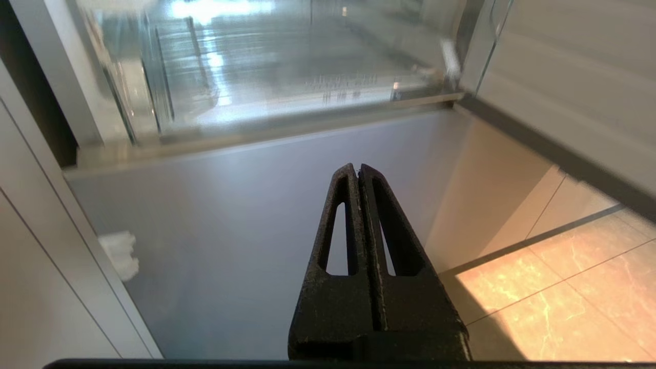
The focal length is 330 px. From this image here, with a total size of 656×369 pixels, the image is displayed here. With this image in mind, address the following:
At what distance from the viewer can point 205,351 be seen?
0.693m

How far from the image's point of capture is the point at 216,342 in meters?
0.695

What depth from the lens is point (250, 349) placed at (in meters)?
0.770
